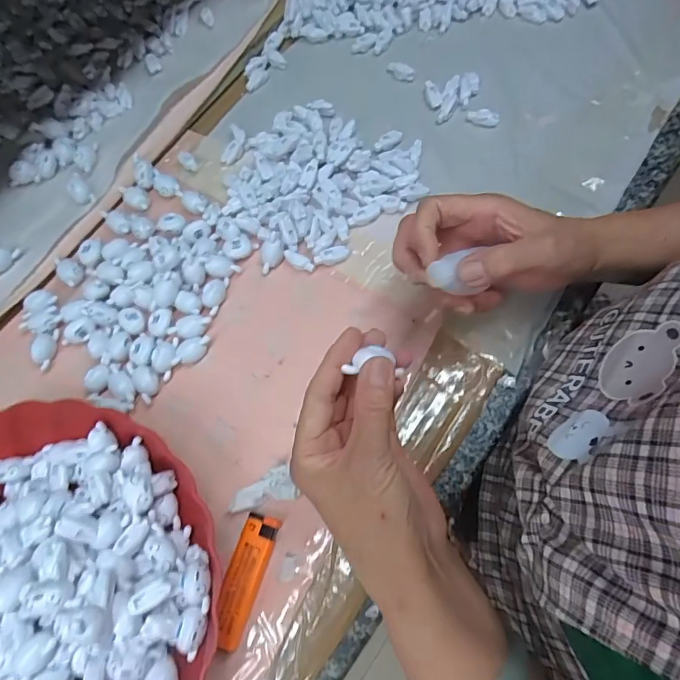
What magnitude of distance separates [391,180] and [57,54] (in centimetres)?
35.5

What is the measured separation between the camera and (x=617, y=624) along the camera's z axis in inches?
7.00

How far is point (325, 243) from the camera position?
38.5 cm

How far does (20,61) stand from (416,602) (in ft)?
1.877

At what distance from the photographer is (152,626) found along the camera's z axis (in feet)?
0.867

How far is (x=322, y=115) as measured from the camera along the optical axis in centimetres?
44.9

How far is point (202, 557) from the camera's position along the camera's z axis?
0.295 meters

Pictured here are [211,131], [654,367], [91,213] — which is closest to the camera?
[654,367]

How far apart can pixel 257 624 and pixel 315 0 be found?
0.571m

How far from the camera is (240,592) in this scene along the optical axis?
296mm

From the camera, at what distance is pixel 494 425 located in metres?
0.341

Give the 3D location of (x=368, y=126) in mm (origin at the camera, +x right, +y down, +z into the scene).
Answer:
(26, -197, 431)

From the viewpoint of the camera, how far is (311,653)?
29.3 centimetres

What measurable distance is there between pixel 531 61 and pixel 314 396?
42.5cm

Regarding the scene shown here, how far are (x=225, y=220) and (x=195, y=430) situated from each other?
176 millimetres

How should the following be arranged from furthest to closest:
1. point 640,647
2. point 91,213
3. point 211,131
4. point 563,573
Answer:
point 211,131
point 91,213
point 563,573
point 640,647

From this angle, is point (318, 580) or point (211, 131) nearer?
point (318, 580)

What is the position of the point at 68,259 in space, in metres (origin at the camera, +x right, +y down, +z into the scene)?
(-0.231, -0.069, 0.398)

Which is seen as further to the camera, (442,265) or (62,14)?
(62,14)

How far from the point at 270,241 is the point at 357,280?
78 mm

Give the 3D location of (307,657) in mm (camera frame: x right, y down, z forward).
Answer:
(-21, 202, 293)

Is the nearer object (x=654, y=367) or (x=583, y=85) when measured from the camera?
(x=654, y=367)

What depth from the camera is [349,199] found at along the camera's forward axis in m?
0.400
